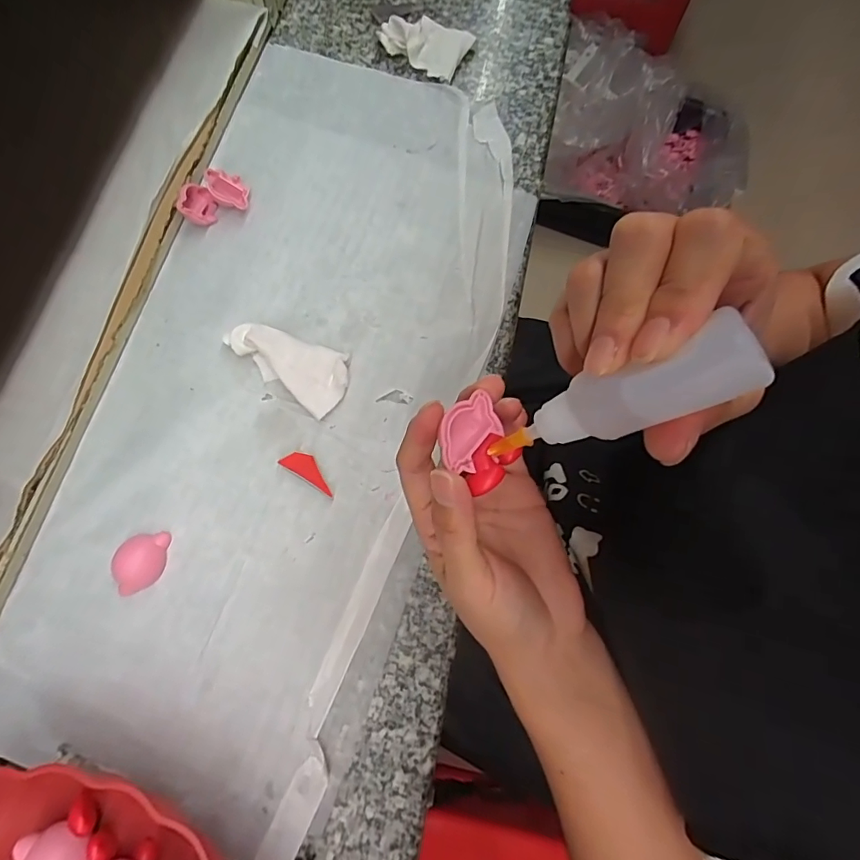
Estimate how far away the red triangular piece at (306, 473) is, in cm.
28.5
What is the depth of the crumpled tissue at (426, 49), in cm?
38.8
